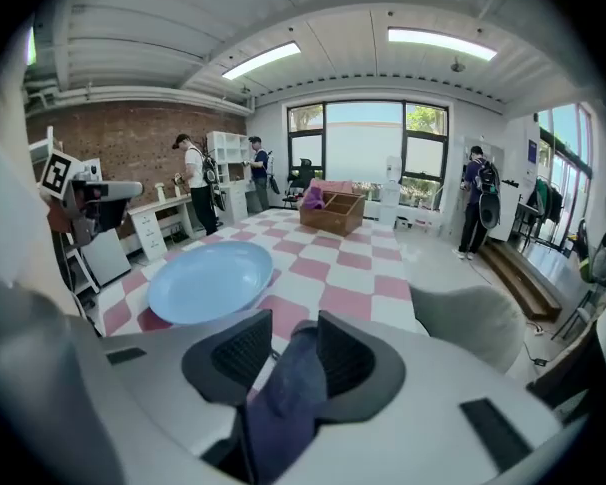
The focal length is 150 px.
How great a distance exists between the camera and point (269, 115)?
2.997 m

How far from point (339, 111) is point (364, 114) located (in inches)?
21.82

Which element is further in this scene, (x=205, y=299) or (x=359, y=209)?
(x=359, y=209)

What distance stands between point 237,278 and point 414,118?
396.9 centimetres

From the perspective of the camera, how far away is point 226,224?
297.5 cm

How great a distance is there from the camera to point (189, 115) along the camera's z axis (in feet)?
6.396

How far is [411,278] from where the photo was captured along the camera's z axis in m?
1.511

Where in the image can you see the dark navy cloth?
(283, 405)

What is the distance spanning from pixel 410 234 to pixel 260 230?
2.999 metres

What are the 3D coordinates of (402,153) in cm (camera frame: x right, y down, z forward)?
(208.2, -182.0, 253.7)

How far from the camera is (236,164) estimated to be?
3.259 meters

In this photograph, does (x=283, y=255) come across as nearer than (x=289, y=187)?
Yes

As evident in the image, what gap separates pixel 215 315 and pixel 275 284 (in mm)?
121

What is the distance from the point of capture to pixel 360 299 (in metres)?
0.248

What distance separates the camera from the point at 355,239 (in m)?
0.462

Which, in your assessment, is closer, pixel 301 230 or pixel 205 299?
pixel 205 299

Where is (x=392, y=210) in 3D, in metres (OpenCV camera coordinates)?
(1.718, -0.602, 2.632)

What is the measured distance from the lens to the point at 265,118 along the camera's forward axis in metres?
3.060
